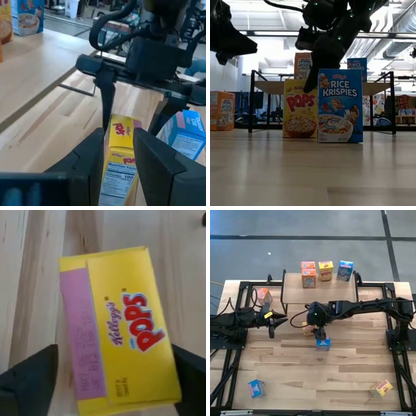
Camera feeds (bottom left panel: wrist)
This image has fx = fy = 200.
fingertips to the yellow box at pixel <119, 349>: 1 in
